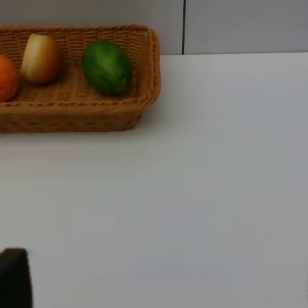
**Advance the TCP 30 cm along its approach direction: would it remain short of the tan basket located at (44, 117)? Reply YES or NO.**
YES

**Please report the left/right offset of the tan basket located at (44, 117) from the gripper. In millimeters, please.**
left 143 mm

